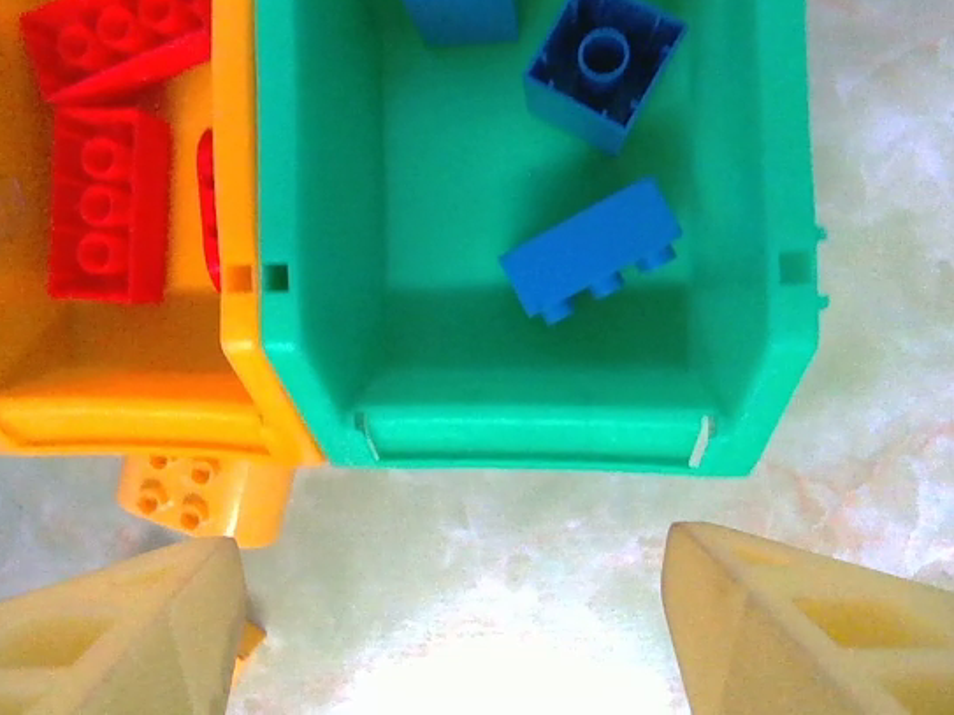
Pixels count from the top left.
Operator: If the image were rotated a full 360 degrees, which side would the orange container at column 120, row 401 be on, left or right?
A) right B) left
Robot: B) left
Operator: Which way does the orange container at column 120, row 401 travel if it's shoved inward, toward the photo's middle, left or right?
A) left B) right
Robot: B) right
